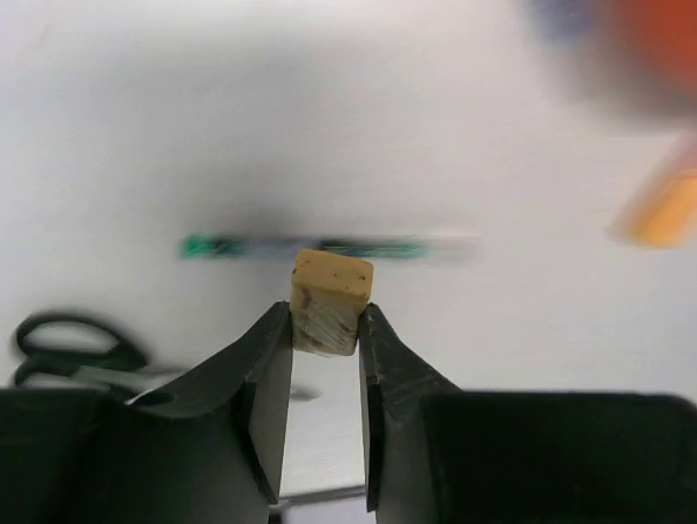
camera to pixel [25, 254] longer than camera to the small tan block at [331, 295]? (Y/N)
Y.
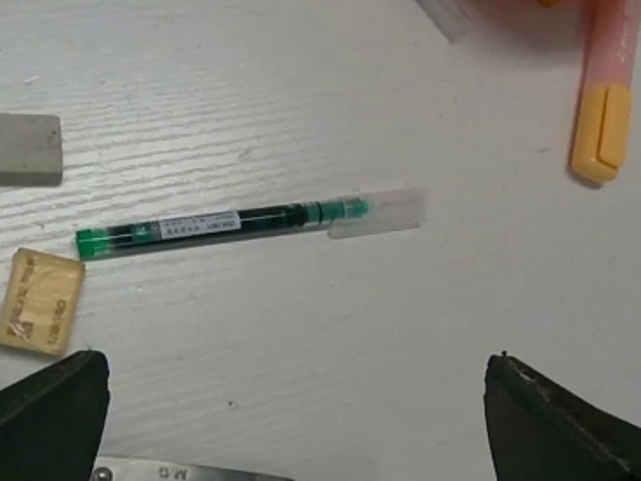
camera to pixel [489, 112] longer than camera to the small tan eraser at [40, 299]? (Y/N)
Y.
